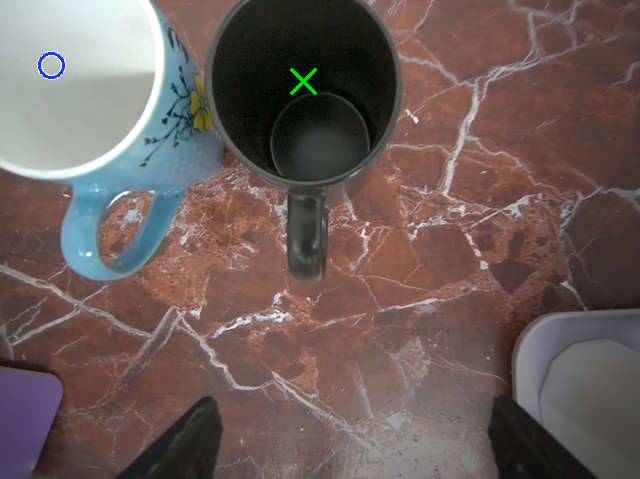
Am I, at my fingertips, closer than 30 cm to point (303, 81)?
yes

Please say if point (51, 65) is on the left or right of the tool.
left

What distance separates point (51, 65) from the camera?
14.9 cm

